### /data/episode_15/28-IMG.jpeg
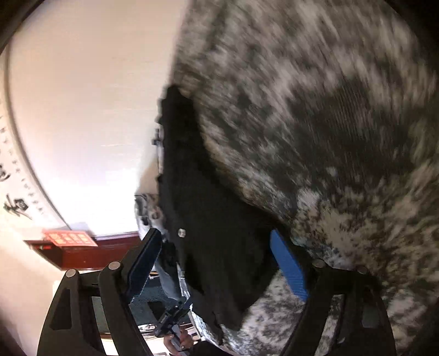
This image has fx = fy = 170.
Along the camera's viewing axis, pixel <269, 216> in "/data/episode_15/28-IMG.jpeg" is 6 inches out.
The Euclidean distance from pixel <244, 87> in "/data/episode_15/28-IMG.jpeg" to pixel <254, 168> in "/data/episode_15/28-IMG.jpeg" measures 4 inches.
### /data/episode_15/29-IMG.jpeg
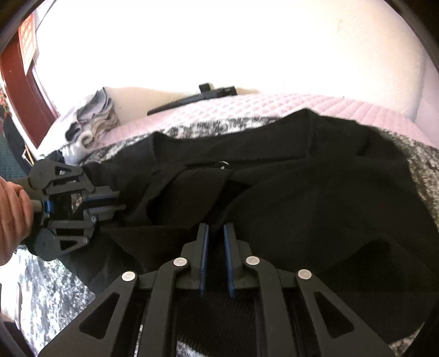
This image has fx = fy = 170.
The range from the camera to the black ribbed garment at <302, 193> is 6 inches.
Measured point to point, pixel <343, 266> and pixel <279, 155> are 5 inches apart.
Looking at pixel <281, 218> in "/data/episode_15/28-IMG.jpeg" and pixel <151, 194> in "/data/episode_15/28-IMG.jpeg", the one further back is pixel <151, 194> in "/data/episode_15/28-IMG.jpeg".
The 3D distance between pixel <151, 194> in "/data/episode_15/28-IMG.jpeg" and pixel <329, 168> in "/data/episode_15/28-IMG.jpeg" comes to 42 inches.
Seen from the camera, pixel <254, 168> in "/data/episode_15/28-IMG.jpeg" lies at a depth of 7 inches.
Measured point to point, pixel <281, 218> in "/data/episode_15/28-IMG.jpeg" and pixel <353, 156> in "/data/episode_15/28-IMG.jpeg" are 4 inches apart.
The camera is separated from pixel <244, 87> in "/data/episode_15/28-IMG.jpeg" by 7 inches.
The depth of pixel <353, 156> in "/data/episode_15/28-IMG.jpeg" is 3 inches.
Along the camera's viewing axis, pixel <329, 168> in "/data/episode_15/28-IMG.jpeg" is 4 inches out.
